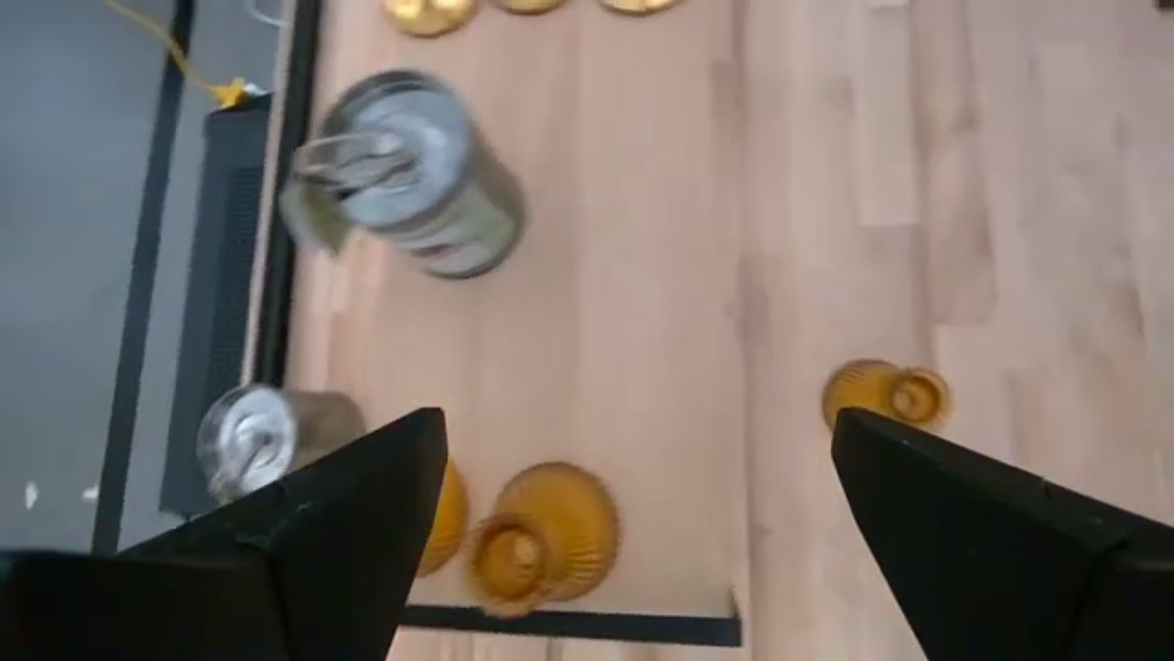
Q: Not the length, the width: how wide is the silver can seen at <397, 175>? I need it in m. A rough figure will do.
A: 0.07
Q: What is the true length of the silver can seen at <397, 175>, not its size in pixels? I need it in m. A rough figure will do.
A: 0.11
